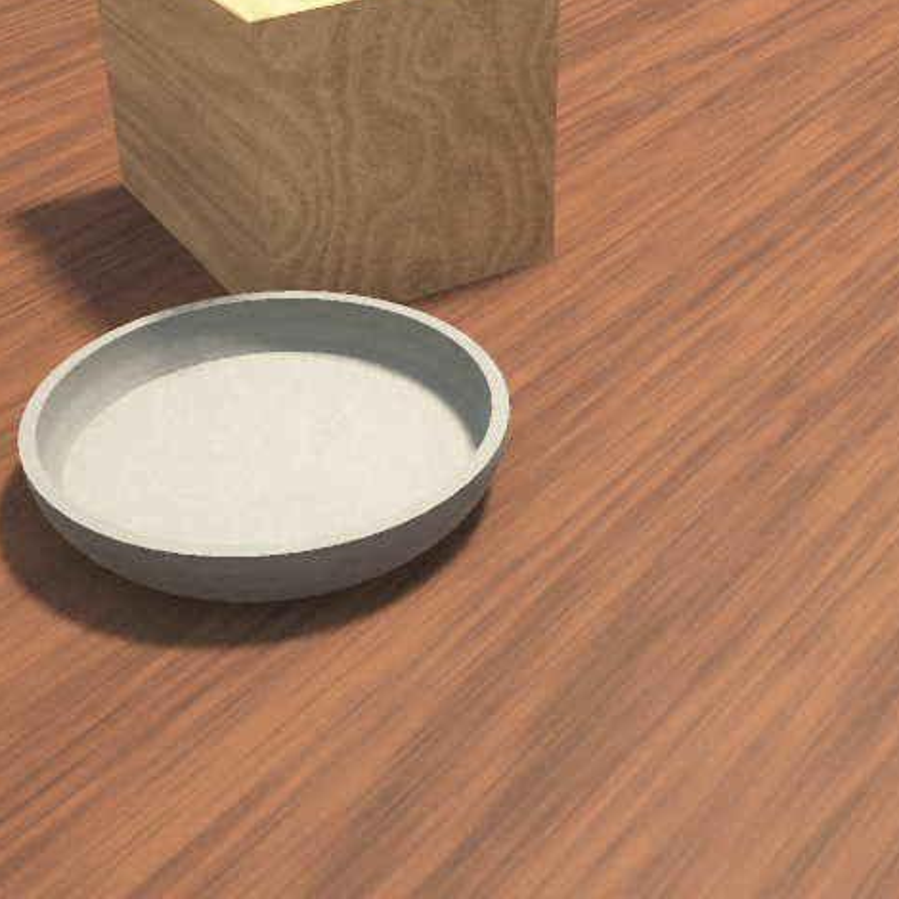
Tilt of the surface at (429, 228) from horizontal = 90 deg
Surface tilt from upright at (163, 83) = 0 deg
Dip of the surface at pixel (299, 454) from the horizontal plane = 0 deg
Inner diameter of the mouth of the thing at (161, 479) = 87 millimetres
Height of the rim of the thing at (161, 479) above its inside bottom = 11 millimetres
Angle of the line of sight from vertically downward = 56 deg
